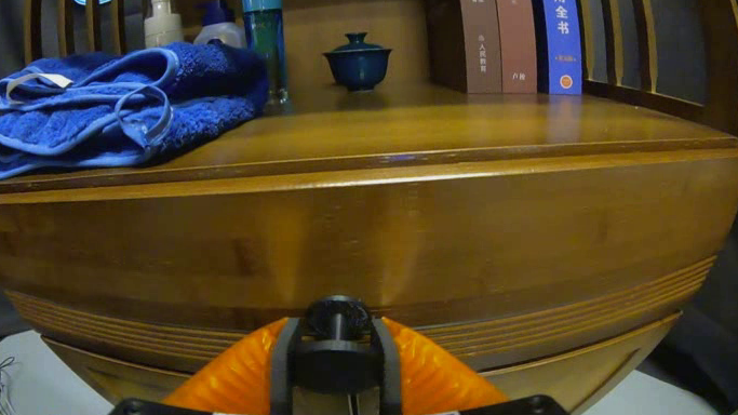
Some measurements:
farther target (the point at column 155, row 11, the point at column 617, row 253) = point at column 155, row 11
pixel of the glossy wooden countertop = column 460, row 128
